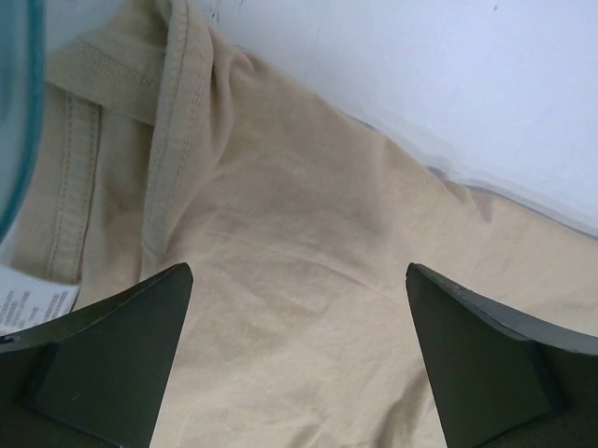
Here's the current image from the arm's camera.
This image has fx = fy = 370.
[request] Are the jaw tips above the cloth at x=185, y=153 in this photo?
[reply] no
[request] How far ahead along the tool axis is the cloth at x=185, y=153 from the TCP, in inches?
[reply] 0.9 in
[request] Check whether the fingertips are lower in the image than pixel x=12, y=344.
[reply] no
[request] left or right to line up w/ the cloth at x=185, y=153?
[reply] left
